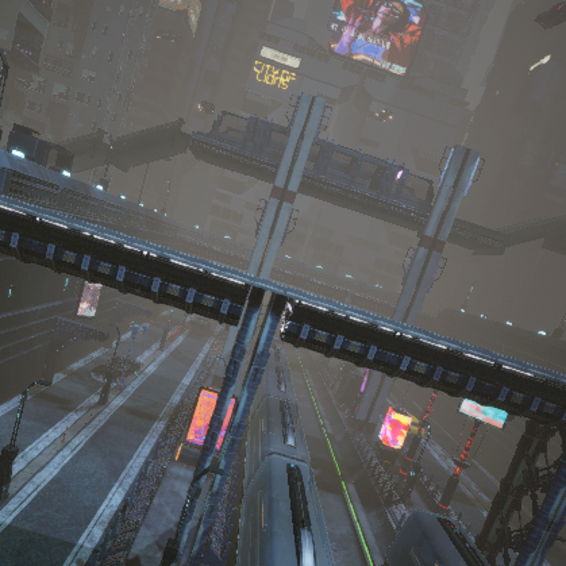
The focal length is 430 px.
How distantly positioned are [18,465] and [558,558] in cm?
3391

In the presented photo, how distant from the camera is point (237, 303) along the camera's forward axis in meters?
16.8

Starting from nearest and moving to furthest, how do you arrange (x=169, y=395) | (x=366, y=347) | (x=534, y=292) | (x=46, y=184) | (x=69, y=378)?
(x=366, y=347), (x=46, y=184), (x=69, y=378), (x=169, y=395), (x=534, y=292)

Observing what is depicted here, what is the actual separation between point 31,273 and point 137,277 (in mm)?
12393

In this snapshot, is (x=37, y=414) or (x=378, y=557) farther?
(x=37, y=414)

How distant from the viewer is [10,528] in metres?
15.5

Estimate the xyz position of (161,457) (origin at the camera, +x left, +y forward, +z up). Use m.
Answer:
(7.03, 23.62, -10.08)

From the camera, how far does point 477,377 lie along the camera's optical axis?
17.4m

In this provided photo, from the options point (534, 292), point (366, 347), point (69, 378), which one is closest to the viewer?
point (366, 347)

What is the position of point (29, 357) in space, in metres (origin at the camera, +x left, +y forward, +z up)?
(16.09, 26.13, -4.76)

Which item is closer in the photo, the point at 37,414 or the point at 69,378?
the point at 37,414

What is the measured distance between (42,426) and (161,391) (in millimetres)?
11714

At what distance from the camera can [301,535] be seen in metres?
12.9

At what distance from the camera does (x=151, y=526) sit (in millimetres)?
18361

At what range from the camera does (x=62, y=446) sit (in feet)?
72.9

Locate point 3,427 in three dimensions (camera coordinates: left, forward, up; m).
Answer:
(15.29, 22.12, -7.93)

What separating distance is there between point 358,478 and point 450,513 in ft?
22.3

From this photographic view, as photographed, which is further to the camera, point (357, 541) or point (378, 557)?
point (357, 541)

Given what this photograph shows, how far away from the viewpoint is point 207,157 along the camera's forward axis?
1636 inches

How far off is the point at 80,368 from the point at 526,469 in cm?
3109

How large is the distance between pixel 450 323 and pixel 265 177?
34.5 meters

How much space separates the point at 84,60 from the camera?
59217mm

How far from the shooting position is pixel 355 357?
16974 millimetres
